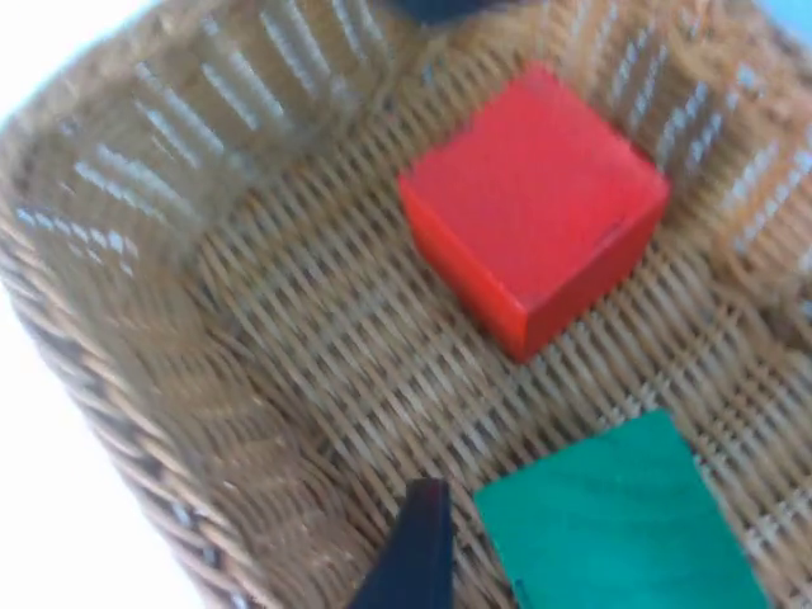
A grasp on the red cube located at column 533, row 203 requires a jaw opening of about 6.5 cm.
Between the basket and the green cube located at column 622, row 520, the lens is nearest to the green cube.
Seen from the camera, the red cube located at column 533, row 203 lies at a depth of 19.3 cm.
